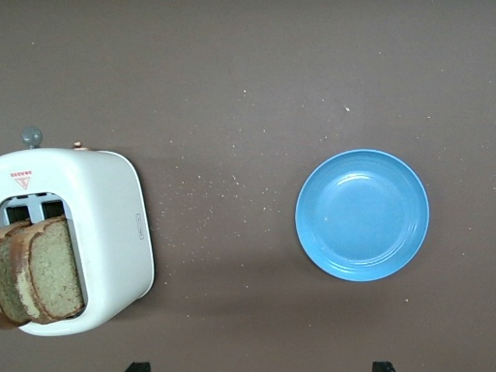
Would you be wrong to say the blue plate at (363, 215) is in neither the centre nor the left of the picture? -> no
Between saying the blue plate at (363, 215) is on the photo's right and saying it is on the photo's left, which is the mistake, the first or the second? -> the second
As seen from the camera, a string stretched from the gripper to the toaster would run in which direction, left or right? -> left
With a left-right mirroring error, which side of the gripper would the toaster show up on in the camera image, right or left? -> right
